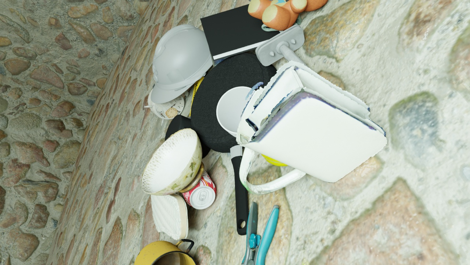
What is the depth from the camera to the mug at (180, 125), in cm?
76.0
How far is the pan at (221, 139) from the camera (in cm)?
61.7
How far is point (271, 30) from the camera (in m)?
0.63
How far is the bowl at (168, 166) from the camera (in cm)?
63.4
